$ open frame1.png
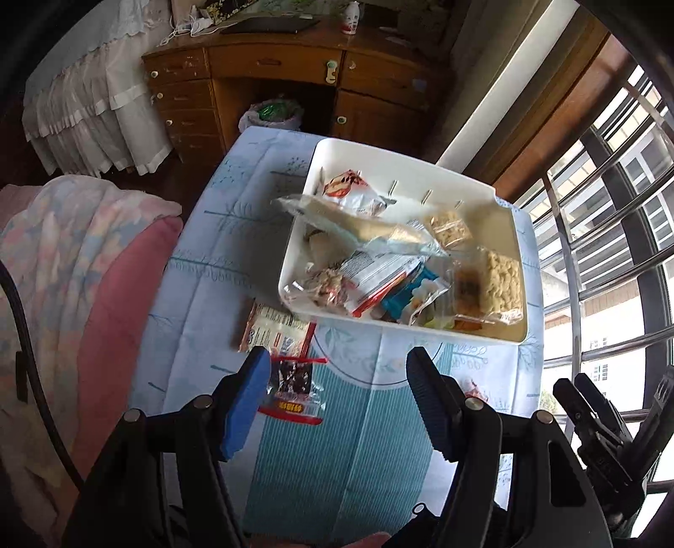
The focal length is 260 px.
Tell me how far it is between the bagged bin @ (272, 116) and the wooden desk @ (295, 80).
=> They're about 42 cm apart.
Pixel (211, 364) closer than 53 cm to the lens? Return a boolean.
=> True
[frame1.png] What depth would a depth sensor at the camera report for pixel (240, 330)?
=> Around 32 cm.
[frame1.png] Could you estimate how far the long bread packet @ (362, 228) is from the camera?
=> It's about 22 cm away.
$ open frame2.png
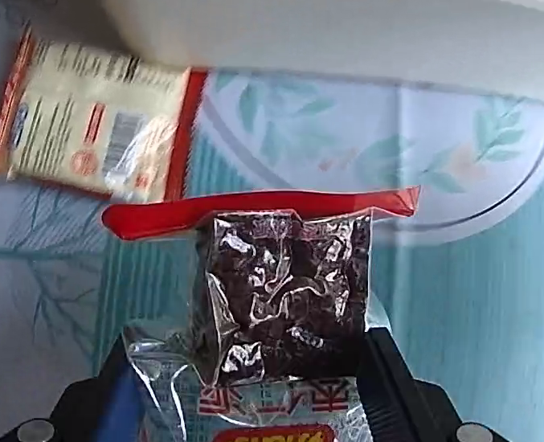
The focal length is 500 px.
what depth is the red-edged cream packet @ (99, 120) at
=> About 19 cm.
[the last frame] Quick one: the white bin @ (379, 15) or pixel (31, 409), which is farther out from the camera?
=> Pixel (31, 409), I'd say.
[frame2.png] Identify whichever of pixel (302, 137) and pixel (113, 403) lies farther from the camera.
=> It would be pixel (302, 137).
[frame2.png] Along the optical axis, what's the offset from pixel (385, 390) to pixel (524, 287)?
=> by 11 cm
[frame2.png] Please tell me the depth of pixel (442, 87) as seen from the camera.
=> 22 cm or so.
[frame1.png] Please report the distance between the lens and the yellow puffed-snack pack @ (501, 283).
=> 28 cm from the camera.
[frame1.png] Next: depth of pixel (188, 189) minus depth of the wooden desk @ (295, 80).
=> Around 45 cm, I think.
